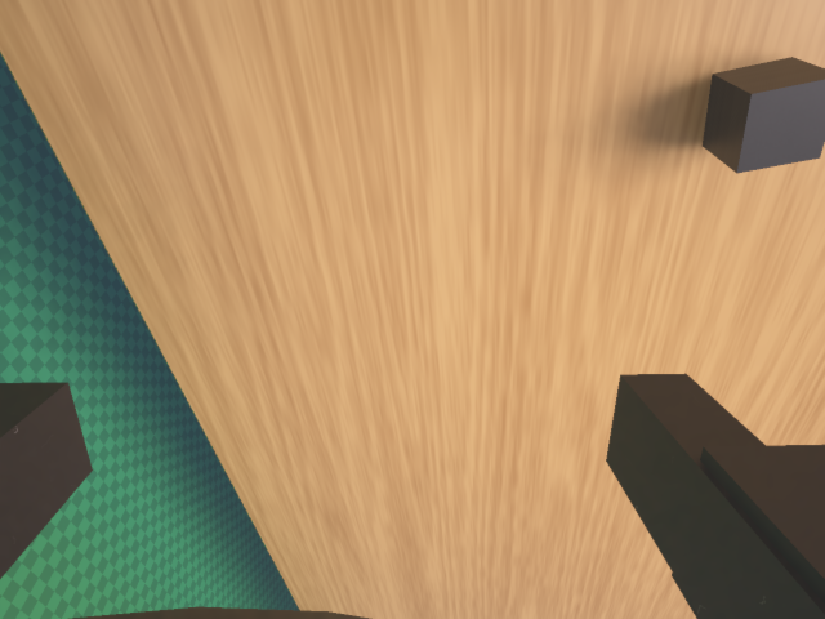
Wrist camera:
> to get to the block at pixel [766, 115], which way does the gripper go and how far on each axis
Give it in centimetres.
Shift 13.5 centimetres to the right, 5.8 centimetres up and 9.0 centimetres forward.
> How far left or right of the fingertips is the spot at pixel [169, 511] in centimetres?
Probably 19.7 centimetres to the left.
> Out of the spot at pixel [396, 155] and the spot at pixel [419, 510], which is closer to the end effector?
The spot at pixel [396, 155].
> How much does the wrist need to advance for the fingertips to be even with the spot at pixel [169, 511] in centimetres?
Roughly 27.7 centimetres ahead of the tips.
